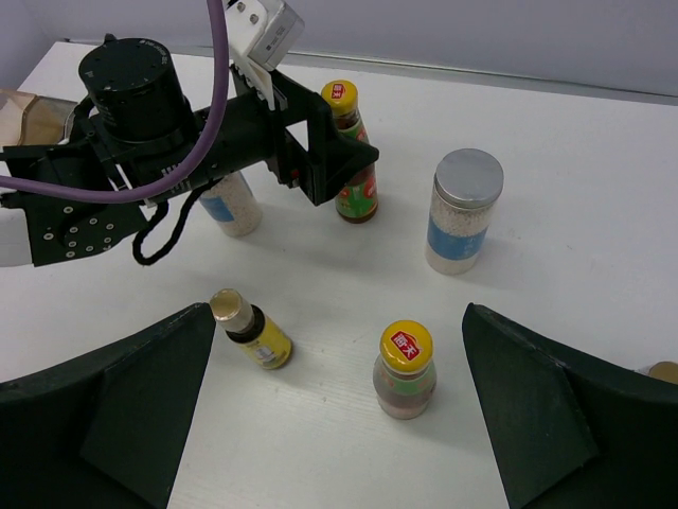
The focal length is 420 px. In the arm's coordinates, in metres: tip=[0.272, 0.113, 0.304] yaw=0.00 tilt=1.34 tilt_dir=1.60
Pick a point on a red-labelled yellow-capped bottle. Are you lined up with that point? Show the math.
Red-labelled yellow-capped bottle: at (405, 373)
Spot straight below the gripper: (378, 414)
Offset right in the image ~ 0.026 m
Offset up in the image ~ 0.002 m
Image right, in the arm's axes = (cos(yaw), sin(yaw)) = (cos(0.00), sin(0.00)) = (1.000, 0.000)
Image up, in the arm's axes = (-sin(yaw), cos(yaw)) = (0.000, 1.000)
Move = offset right * image right + offset up * image up = 0.026 * (1.000, 0.000) + 0.002 * (0.000, 1.000) = (0.026, 0.002) m
Goal = tip + move = (0.272, 0.113) + (0.026, 0.002) = (0.298, 0.115) m
Distance to move = sqrt(0.026**2 + 0.002**2) = 0.026 m
Lined up (within 0.02 m)? 0.026 >= 0.02, so no
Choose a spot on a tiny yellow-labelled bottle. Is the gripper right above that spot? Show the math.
Tiny yellow-labelled bottle: at (255, 332)
Spot straight below the gripper: (378, 414)
Offset right in the image ~ -0.097 m
Offset up in the image ~ 0.055 m
Image right, in the arm's axes = (cos(yaw), sin(yaw)) = (cos(0.00), sin(0.00)) = (1.000, 0.000)
Image up, in the arm's axes = (-sin(yaw), cos(yaw)) = (0.000, 1.000)
Move = offset right * image right + offset up * image up = -0.097 * (1.000, 0.000) + 0.055 * (0.000, 1.000) = (-0.097, 0.055) m
Goal = tip + move = (0.272, 0.113) + (-0.097, 0.055) = (0.175, 0.168) m
Distance to move = sqrt((-0.097)**2 + 0.055**2) = 0.112 m
Lined up (within 0.02 m)? 0.112 >= 0.02, so no
